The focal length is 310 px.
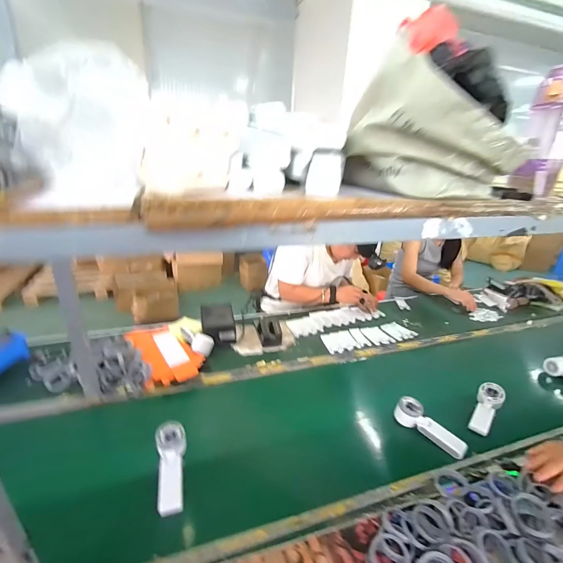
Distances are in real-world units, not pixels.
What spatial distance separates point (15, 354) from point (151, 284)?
1.815 m

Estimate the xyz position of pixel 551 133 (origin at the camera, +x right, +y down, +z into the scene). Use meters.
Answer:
(0.434, -0.238, 0.498)

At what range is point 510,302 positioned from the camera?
4.364ft

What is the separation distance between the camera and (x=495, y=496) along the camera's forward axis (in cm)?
58.2

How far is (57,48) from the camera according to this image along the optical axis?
1.049 feet

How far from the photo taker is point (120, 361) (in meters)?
0.863

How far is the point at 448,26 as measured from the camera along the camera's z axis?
409 mm

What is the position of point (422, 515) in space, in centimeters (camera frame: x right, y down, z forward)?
(25.4, 42.1, 55.6)

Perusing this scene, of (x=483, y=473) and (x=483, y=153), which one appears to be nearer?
(x=483, y=153)

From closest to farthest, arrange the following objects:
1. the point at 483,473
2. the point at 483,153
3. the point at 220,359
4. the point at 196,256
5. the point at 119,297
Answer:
1. the point at 483,153
2. the point at 483,473
3. the point at 220,359
4. the point at 119,297
5. the point at 196,256

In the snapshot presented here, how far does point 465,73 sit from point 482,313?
1.184 metres

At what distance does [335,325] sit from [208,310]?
0.476 m

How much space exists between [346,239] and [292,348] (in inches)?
27.79

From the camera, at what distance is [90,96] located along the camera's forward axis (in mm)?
361

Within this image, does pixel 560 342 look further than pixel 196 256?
No

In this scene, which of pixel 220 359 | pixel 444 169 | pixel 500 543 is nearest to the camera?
pixel 444 169

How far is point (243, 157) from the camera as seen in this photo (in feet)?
1.485

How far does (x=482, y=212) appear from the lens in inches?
16.70

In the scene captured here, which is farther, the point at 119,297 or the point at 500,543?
the point at 119,297

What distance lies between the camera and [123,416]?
825mm

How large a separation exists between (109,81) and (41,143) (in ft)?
0.363

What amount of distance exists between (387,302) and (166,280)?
204.8 centimetres

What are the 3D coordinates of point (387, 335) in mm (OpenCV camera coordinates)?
(383, 195, 1115)
